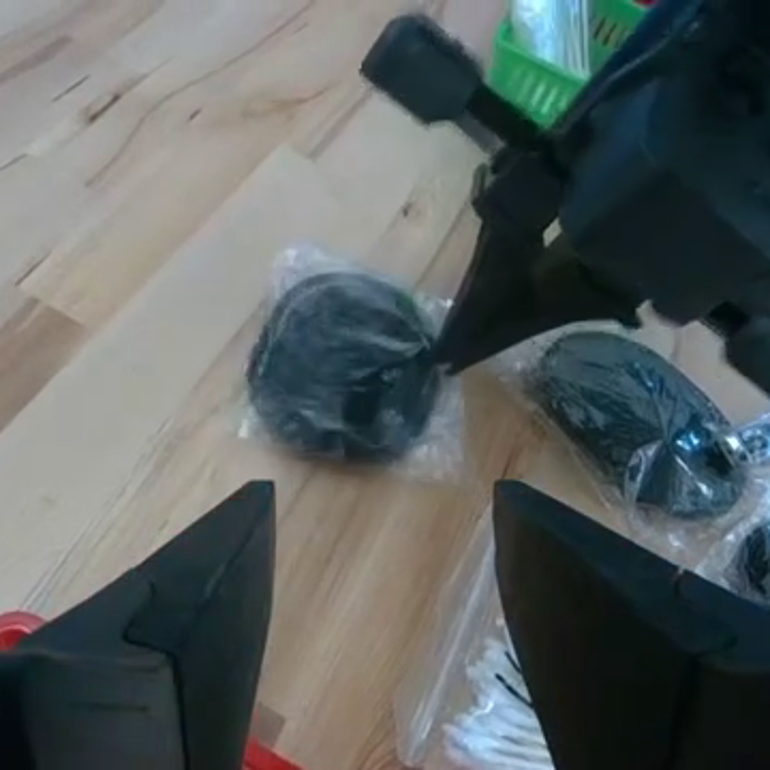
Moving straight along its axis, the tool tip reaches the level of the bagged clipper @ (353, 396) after 151 millimeters.
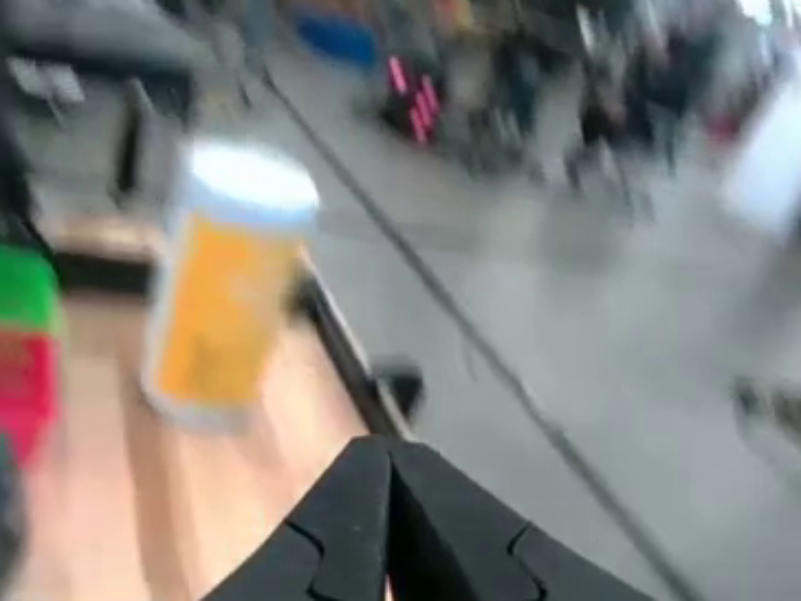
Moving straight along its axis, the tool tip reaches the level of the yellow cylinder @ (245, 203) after 416 millimeters.
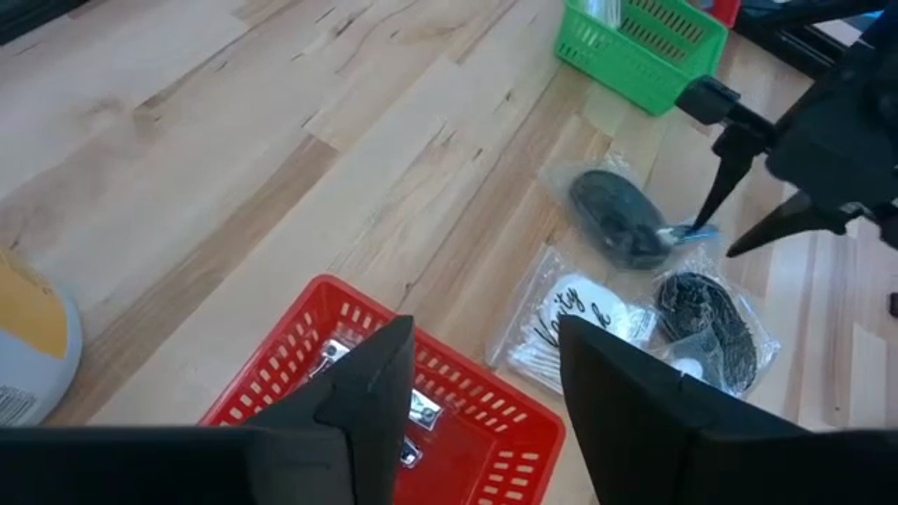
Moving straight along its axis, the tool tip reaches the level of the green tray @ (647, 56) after 342 millimeters.
